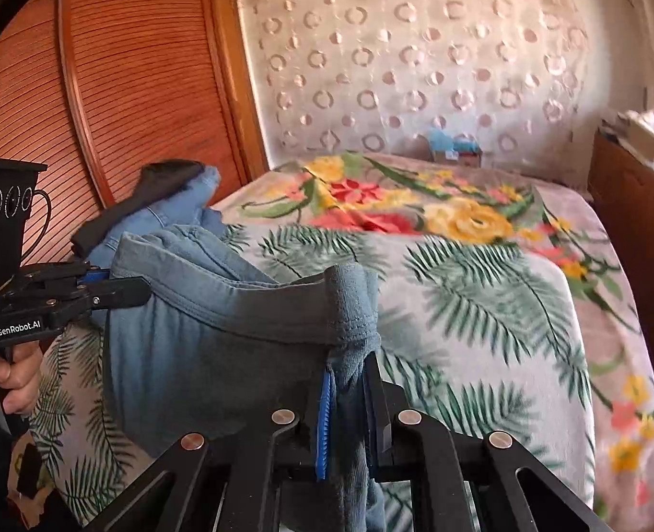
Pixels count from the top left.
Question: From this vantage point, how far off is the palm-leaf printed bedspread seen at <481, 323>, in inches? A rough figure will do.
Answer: Approximately 10 in

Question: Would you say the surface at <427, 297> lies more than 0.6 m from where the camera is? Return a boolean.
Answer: False

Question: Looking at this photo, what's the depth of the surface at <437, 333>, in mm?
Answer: Approximately 254 mm

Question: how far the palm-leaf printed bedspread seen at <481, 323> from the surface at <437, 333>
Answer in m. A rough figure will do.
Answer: Approximately 0.05 m

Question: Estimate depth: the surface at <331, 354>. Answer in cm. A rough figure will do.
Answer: Approximately 11 cm

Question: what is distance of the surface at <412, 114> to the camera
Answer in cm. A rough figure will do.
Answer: Approximately 172 cm

